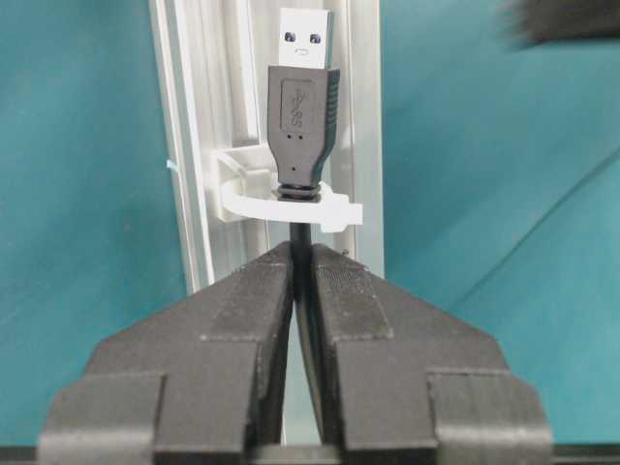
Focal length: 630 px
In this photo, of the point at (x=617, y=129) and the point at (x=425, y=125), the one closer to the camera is the point at (x=425, y=125).
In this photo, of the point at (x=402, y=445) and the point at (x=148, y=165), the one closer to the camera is the point at (x=402, y=445).
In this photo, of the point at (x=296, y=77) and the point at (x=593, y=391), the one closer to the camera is the point at (x=296, y=77).
